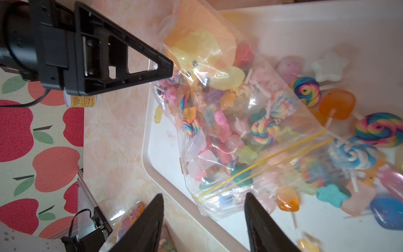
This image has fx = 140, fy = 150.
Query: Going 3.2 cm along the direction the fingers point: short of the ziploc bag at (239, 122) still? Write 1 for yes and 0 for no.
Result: 1
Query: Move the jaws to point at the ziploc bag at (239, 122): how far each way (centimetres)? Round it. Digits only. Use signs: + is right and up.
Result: (4, 2)
